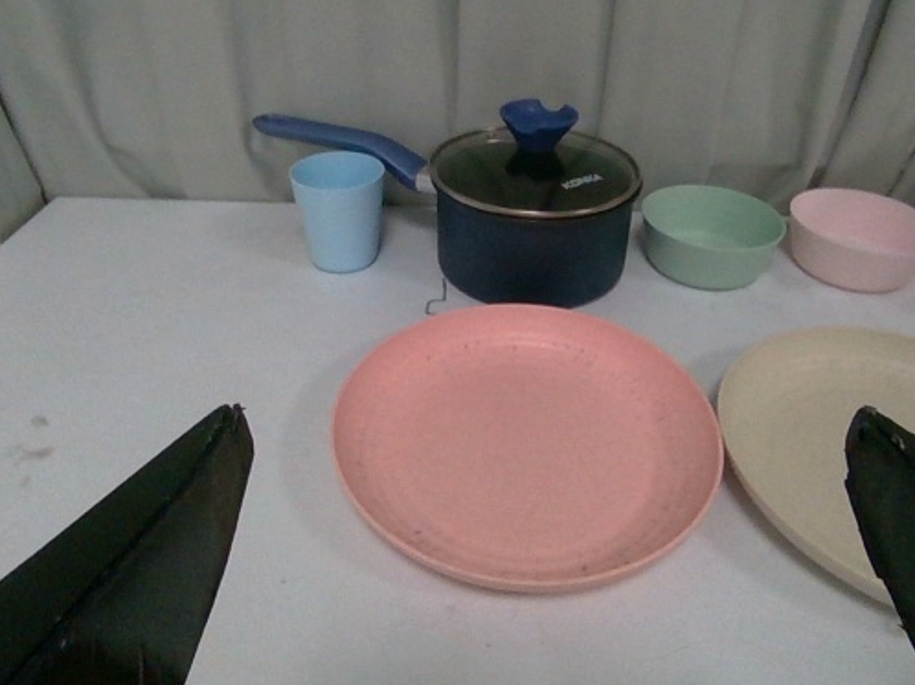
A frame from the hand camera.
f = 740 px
In the eye-in-hand camera, how far vertically is the pink plate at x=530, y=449 from the gripper's approach line? No need to be exact.

down: 26 centimetres

Report the distance the pink plate lies ahead of the fingertips along the gripper's heading. No need to be exact.

around 25 centimetres

